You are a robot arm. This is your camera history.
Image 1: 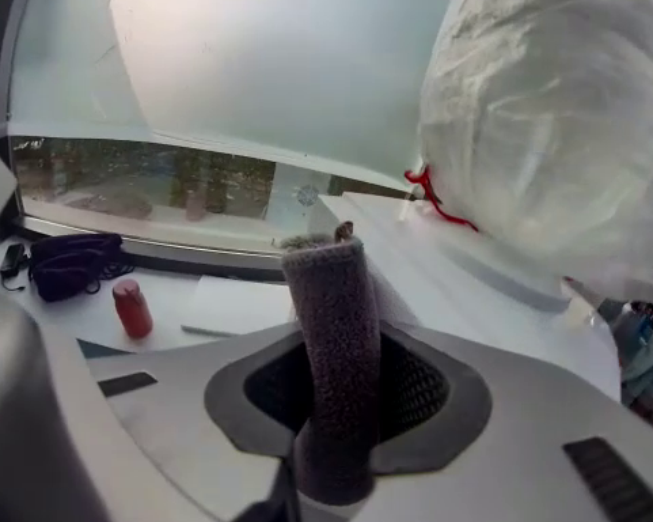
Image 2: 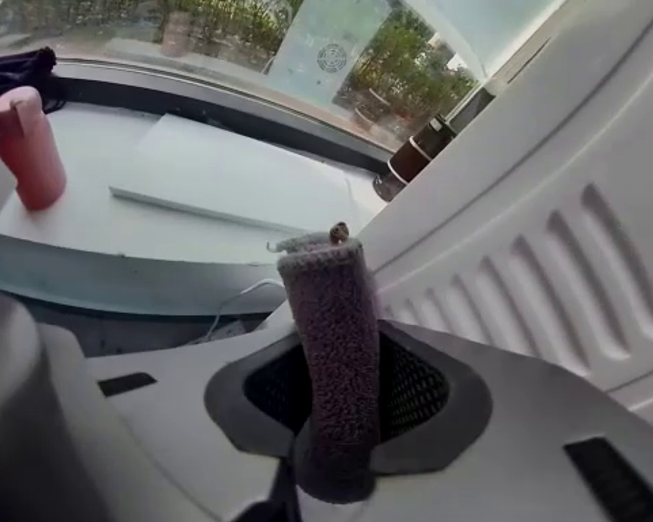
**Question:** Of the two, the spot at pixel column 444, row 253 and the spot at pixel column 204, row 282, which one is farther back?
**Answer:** the spot at pixel column 204, row 282

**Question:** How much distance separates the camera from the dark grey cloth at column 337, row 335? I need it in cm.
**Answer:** 7.3 centimetres

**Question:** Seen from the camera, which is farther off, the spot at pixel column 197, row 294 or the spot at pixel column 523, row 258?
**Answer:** the spot at pixel column 197, row 294

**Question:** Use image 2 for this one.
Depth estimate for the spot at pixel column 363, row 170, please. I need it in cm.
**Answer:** 52.4 centimetres

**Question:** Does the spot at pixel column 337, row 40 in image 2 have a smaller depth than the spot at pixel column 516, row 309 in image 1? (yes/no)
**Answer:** no

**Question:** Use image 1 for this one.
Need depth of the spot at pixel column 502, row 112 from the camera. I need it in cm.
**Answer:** 6.8 centimetres

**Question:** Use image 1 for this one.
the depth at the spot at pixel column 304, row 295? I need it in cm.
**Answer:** 7.4 centimetres

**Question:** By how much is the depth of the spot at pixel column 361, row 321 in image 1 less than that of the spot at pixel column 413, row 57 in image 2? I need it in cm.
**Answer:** 27.4 centimetres

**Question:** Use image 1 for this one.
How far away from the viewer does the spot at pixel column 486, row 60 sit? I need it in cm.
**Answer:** 6.2 centimetres

